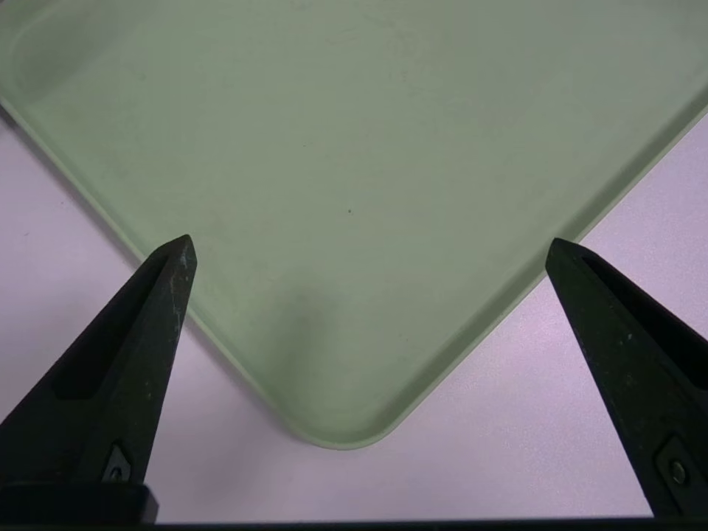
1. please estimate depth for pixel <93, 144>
Approximately 224 mm
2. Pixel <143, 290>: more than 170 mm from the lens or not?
No
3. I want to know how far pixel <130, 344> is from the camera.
Approximately 80 mm
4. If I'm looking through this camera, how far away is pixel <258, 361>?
Approximately 218 mm
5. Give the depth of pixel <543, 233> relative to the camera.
Approximately 245 mm
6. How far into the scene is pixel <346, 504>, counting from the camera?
Approximately 215 mm
